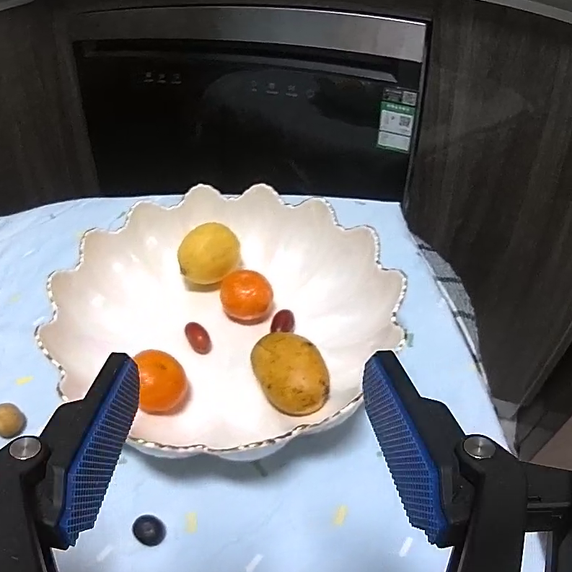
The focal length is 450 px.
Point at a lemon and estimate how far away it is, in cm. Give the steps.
Pixel: (209, 248)
Opposite edges: (183, 275), (232, 231)
Apparent size = √((232 − 183)² + (275 − 231)²) = 66 px
Physical size ≈ 5.9 cm
Depth = focal length × physical size ÷ apparent size = 450 × 5.9 ÷ 66 = 40.2 cm
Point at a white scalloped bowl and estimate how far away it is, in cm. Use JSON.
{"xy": [125, 297], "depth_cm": 39.3}
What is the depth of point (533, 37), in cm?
38.3
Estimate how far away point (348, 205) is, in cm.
51.3
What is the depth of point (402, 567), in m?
0.21
